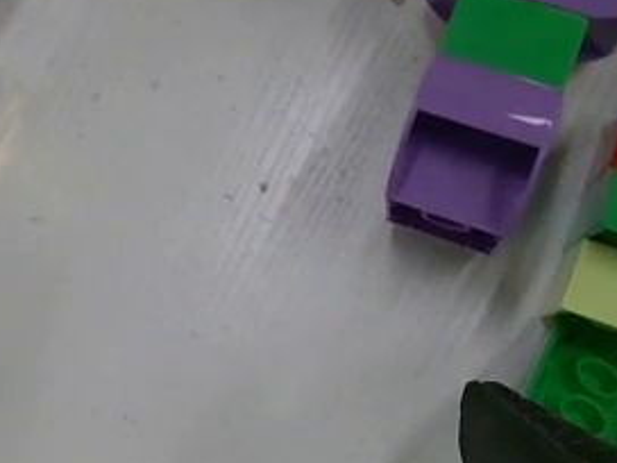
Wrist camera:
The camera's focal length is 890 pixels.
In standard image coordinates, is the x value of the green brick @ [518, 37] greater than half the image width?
yes
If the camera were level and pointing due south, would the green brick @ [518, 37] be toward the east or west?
west
